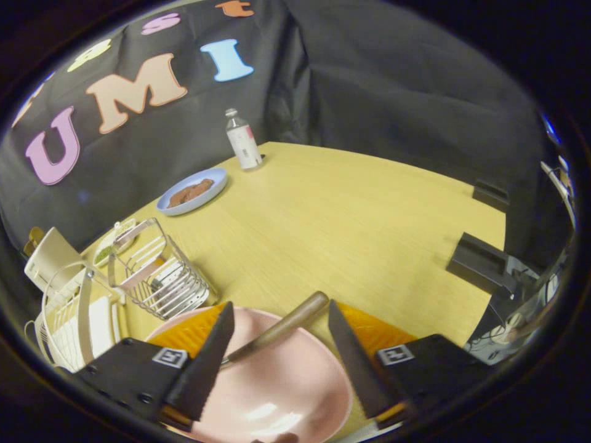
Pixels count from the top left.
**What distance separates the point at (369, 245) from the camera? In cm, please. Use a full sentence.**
The camera sees the point at (369, 245) at a depth of 22.0 cm.

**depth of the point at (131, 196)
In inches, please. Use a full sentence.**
The point at (131, 196) sits 23.7 in from the camera.

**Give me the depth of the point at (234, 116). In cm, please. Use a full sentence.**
The distance between the lens and the point at (234, 116) is 44.4 cm.

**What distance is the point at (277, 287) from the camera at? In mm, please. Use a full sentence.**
From where the picture was taken, the point at (277, 287) is about 198 mm away.

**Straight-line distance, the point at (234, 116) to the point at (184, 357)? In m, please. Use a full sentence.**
Going straight from the point at (234, 116) to the point at (184, 357) covers 0.557 m.

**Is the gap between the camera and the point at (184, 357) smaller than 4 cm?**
Nope.

